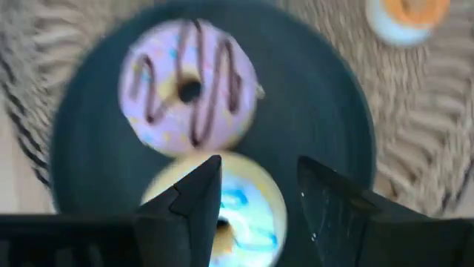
Tell me how wide the pink donut at x=188, y=86 is.
(a) 12.2 cm
(b) 7.9 cm
(c) 5.1 cm
b
How much distance lies between the cream donut at x=249, y=241 and the pink donut at x=188, y=86, point to point?
(a) 9.2 cm
(b) 5.4 cm
a
